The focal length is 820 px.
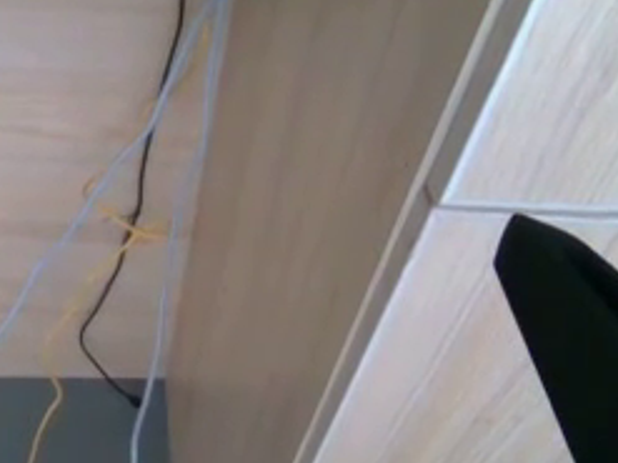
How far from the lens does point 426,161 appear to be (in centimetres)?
39.7

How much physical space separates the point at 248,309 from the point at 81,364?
58.0 cm

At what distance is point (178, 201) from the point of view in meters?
1.03

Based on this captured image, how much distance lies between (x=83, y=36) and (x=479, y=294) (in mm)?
583

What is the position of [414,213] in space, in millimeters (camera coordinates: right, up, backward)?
(47, 7, -413)

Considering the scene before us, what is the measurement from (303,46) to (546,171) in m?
0.27

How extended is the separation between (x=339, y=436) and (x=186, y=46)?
0.50 meters

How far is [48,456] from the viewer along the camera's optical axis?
114.7cm

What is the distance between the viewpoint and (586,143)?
376mm

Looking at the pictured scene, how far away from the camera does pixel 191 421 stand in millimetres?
1016

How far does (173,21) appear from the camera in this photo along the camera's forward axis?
87.2cm

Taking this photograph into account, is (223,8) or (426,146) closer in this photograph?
(426,146)

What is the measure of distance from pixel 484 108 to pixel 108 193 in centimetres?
73.0

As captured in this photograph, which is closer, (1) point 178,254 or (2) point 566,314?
(2) point 566,314

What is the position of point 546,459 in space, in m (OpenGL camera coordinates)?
(0.148, -0.148, -0.574)

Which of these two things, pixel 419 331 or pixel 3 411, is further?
pixel 3 411

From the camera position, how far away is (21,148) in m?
0.95

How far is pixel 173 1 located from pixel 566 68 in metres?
0.59

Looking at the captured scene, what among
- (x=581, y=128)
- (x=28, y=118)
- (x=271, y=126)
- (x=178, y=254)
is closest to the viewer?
(x=581, y=128)

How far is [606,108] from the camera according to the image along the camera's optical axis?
1.193 ft

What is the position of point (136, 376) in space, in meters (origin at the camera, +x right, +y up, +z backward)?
(-0.264, -0.226, -1.259)

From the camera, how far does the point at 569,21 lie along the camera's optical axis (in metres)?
0.33

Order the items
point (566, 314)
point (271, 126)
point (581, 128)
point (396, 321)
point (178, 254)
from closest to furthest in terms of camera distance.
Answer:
point (566, 314) < point (581, 128) < point (396, 321) < point (271, 126) < point (178, 254)
